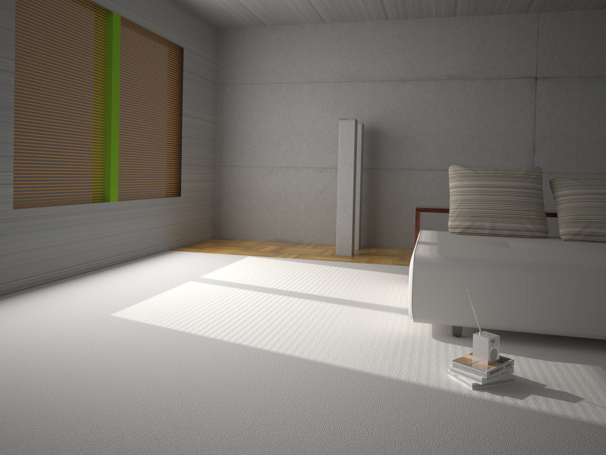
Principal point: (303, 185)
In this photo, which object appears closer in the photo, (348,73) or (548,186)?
(548,186)

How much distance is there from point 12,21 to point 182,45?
9.29 feet

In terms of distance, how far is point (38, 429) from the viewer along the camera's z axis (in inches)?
78.8

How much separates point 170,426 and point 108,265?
11.9 ft

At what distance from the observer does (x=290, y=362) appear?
278 centimetres

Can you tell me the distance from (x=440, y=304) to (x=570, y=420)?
1103 mm

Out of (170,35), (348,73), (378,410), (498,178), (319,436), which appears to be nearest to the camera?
(319,436)

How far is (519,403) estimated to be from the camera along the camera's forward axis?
7.65 ft

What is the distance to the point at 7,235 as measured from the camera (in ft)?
13.4

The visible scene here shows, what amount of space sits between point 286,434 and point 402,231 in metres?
5.40

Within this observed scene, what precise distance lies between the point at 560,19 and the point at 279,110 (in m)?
3.88

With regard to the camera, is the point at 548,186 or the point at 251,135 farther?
the point at 251,135

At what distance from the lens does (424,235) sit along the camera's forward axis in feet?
14.1

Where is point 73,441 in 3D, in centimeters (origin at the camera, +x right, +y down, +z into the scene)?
(-84, 94, 192)

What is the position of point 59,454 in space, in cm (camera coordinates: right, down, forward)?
(-85, 94, 183)

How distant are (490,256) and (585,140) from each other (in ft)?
14.1

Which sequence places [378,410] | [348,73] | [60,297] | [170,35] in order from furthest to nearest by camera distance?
[348,73]
[170,35]
[60,297]
[378,410]

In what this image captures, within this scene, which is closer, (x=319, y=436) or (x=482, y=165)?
(x=319, y=436)

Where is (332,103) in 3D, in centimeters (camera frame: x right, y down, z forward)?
(42, -116, 742)

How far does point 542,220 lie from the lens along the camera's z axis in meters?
4.29

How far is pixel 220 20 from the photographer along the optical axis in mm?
7412

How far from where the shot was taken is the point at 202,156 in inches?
293

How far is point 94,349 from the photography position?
2896 millimetres
